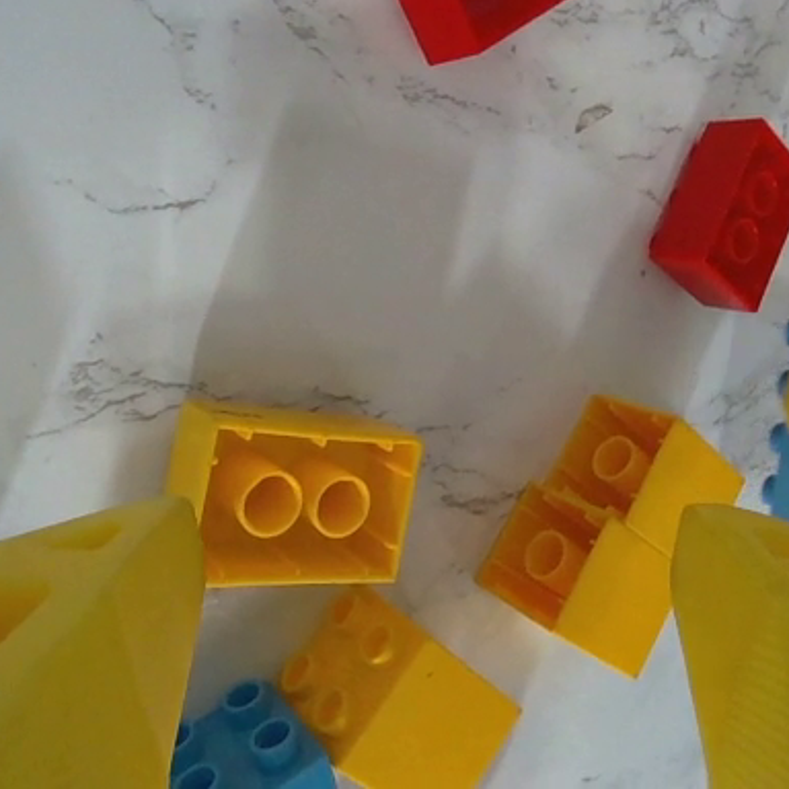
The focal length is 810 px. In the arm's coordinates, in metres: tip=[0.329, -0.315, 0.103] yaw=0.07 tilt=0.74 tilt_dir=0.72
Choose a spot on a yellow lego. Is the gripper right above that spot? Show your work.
Yellow lego: at (298, 496)
Where the gripper would land: (221, 419)
Error right in the image ≈ 0.015 m
Error up in the image ≈ -0.018 m
Image right, in the arm's axes = (cos(yaw), sin(yaw)) = (cos(0.07), sin(0.07)) = (0.998, 0.070)
Image up, in the arm's axes = (-sin(yaw), cos(yaw)) = (-0.070, 0.998)
Move = error right * image right + error up * image up = 0.015 * (0.998, 0.070) + (-0.018) * (-0.070, 0.998) = (0.016, -0.017) m
Target = tip + move = (0.329, -0.315) + (0.016, -0.017) = (0.345, -0.332) m
Length of the move = sqrt(0.016^2 + (-0.017)^2) = 0.023 m
Lined up (within 0.02 m)? 0.023 >= 0.02, so no
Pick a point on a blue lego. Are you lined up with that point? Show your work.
Blue lego: at (249, 746)
Where the gripper would land: (221, 419)
Error right in the image ≈ 0.003 m
Error up in the image ≈ -0.067 m
Image right, in the arm's axes = (cos(yaw), sin(yaw)) = (cos(0.07), sin(0.07)) = (0.998, 0.070)
Image up, in the arm's axes = (-sin(yaw), cos(yaw)) = (-0.070, 0.998)
Move = error right * image right + error up * image up = 0.003 * (0.998, 0.070) + (-0.067) * (-0.070, 0.998) = (0.008, -0.067) m
Target = tip + move = (0.329, -0.315) + (0.008, -0.067) = (0.337, -0.382) m
Length of the move = sqrt(0.008^2 + (-0.067)^2) = 0.067 m
Lined up (within 0.02 m)? 0.067 >= 0.02, so no
